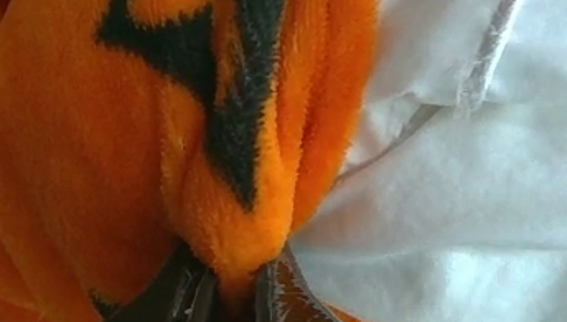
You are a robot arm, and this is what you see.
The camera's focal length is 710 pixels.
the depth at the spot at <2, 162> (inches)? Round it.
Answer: 6
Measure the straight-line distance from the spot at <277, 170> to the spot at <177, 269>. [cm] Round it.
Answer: 2
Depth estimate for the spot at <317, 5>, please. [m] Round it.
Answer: 0.12
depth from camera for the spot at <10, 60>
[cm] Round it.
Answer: 14
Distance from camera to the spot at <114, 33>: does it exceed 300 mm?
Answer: no
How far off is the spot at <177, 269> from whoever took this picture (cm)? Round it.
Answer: 12
